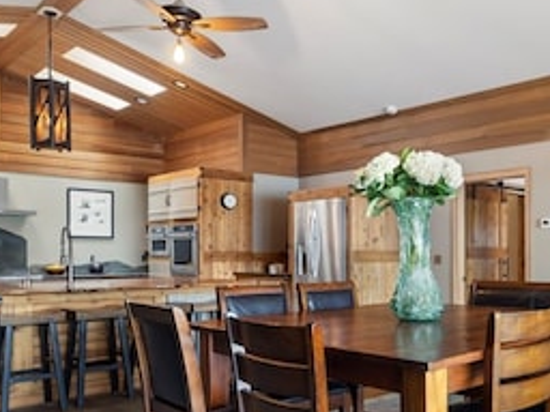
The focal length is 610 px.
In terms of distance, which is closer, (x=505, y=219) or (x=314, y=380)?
(x=314, y=380)

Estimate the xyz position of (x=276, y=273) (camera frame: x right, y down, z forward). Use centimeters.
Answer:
(8, 90, 812)

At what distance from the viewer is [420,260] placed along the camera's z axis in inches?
97.7

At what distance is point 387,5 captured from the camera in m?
4.90

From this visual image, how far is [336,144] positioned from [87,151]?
354cm

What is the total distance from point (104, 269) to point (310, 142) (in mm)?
3366

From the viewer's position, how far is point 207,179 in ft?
25.6

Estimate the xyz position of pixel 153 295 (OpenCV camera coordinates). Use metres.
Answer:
(-0.87, 0.70, 4.97)

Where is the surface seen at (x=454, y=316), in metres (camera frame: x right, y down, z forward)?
(0.80, 0.49, 2.59)

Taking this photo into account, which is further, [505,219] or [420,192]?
[505,219]

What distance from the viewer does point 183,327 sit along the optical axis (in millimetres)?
1889

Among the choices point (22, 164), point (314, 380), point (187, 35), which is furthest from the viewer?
point (22, 164)

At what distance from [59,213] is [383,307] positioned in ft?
22.1

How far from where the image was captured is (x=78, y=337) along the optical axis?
15.9 ft

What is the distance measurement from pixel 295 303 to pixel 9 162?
6614 mm

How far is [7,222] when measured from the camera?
867 cm

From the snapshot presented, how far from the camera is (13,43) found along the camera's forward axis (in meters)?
7.48

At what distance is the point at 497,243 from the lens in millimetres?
6925

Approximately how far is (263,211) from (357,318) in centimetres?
554

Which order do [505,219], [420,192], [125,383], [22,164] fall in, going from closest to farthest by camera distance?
1. [420,192]
2. [125,383]
3. [505,219]
4. [22,164]

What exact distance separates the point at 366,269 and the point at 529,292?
3.87 m

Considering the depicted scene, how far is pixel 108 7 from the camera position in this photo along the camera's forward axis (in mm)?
6264
